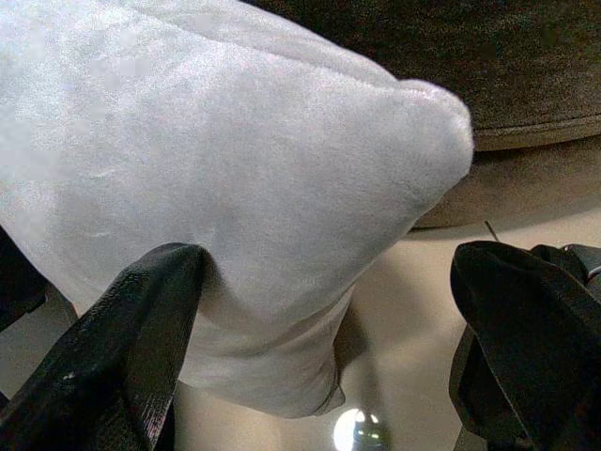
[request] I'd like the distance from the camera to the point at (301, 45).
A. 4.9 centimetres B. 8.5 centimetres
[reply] B
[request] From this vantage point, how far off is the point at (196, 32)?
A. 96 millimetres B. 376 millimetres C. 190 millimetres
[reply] A
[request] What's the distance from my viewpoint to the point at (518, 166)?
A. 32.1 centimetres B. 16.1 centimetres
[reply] A
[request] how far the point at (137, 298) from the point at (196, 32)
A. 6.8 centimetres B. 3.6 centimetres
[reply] A
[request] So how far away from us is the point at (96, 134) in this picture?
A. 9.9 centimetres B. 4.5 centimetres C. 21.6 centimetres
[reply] A
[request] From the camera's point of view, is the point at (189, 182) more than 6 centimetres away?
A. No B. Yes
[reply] B
